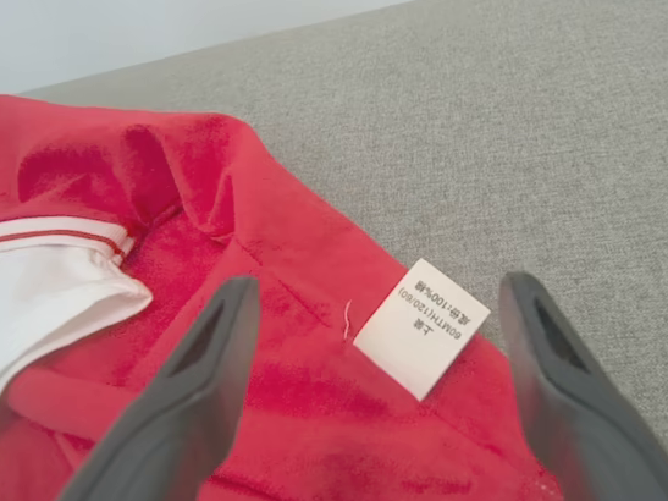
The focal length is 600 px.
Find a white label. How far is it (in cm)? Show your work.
Location: (429, 318)
Endpoints: (386, 372), (455, 283)
Span in pixels = sqrt((455 - 386)^2 + (372 - 283)^2) = 113 px
Actual span ≈ 3.2 cm
Depth = focal length * actual span / span in pixels = 600 * 3.2 / 113 = 17.0 cm
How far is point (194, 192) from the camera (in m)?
0.23
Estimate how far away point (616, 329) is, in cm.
17.8
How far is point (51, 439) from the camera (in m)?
0.18
